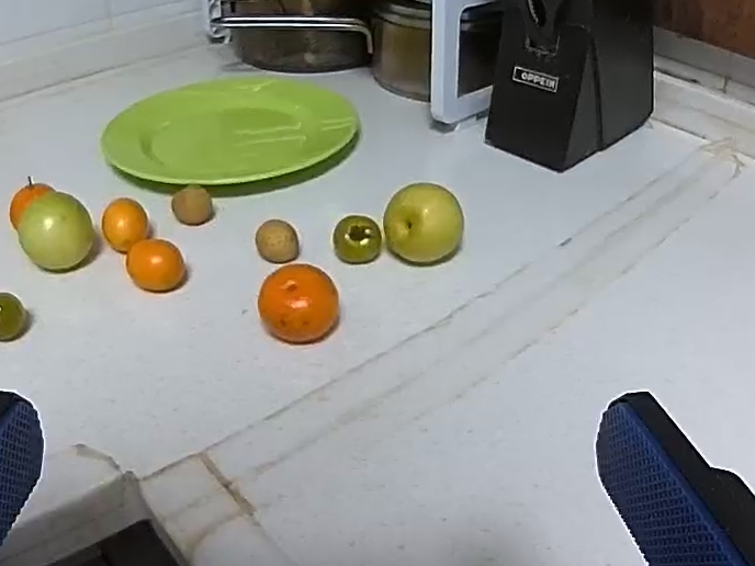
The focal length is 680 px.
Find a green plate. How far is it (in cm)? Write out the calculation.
Location: (228, 129)
Edges: (102, 151), (354, 112)
Span in the image = sqrt((354 - 102)^2 + (151 - 112)^2) = 255 px
Real span: about 21.9 cm
Depth = focal length * real span / span in the image = 680 * 21.9 / 255 = 58.4 cm
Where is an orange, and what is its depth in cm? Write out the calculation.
Location: (301, 303)
Edges: (257, 303), (338, 303)
Span in the image = 338 - 257 = 81 px
Real span: about 4.3 cm
Depth = focal length * real span / span in the image = 680 * 4.3 / 81 = 36.1 cm
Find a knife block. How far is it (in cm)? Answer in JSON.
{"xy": [575, 95], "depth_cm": 49.3}
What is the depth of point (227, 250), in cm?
43.9
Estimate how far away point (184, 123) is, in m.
0.62
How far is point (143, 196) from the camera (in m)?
0.51
